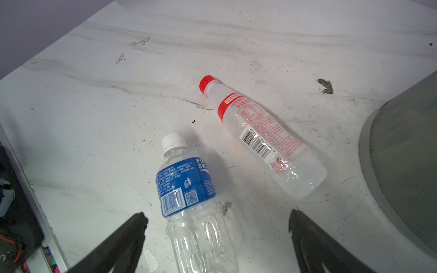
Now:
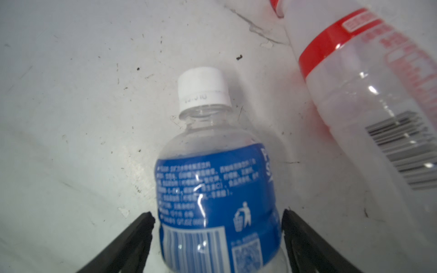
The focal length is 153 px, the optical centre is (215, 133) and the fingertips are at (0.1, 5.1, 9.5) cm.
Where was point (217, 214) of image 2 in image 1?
[177, 183]
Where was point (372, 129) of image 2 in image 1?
[243, 138]
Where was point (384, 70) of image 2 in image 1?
[239, 116]
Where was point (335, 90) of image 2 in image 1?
[230, 126]
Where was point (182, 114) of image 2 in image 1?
[165, 154]
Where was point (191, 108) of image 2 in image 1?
[168, 150]
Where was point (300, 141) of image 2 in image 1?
[232, 154]
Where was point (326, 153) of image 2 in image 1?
[247, 157]
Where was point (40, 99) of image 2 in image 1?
[95, 169]
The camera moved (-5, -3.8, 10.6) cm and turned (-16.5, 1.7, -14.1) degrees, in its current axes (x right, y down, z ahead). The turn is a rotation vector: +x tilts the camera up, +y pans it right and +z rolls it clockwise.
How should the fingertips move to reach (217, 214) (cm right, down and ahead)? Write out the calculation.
In image 1: (177, 183)
Lens distortion: small
With the camera's turn undone = (177, 183) rotated by (16.5, -1.7, 14.1) degrees = (168, 127)
Disparity in y = 127 − 214 = -87 px
Pixels from centre = 127 − 133 = -6 px
Depth = (focal length × move down − pixels from centre × move ahead) / disparity = (153 × (-3.8) − (-6) × 10.6) / (-87) = (-581.4 − (-63.6)) / (-87) = -517.8 / (-87) = 6.0 cm
Right of the camera ≈ 0.1 cm
Down from the camera ≈ 2.9 cm
From the fingertips = (right, down, depth) − fingertips = (0.1, 2.9, 6.0) − (0.1, 5.1, 9.5) = (0.0, -2.2, -3.5) cm
Would the fingertips close on that exact spot? no
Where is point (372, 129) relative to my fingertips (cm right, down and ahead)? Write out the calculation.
In image 1: (243, 138)
Lens distortion: small
With the camera's turn undone = (243, 138) rotated by (16.5, -1.7, 14.1) degrees = (242, 100)
Disparity in x = 242 − 372 = -130 px
Pixels from centre = 242 − 215 = 27 px
Depth = (focal length × move right − pixels from centre × move ahead) / disparity = (153 × (-5) − 27 × 10.6) / (-130) = (-765 − 286.2) / (-130) = -1051.2 / (-130) = 8.1 cm
Right of the camera = (x − centre x) × depth / focal length = (372 − 215) × 8.1 / 153 = 8.3 cm
Down from the camera = (y − centre y) × depth / focal length = (129 − 133) × 8.1 / 153 = -0.2 cm
From the fingertips = (right, down, depth) − fingertips = (8.3, -0.2, 8.1) − (0.1, 5.1, 9.5) = (8.2, -5.3, -1.4) cm
Would the fingertips close on that exact spot? no
